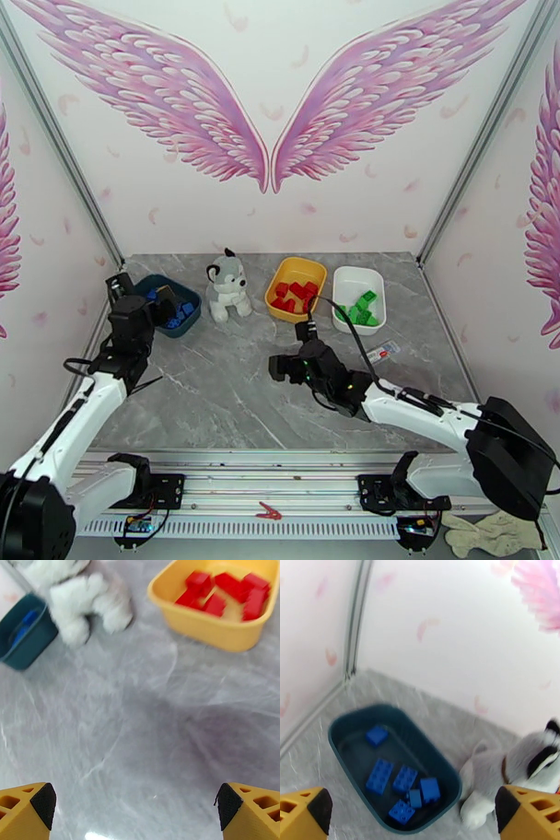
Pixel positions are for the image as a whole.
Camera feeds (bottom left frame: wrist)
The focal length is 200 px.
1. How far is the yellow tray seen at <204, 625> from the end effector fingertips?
Approximately 183 mm.
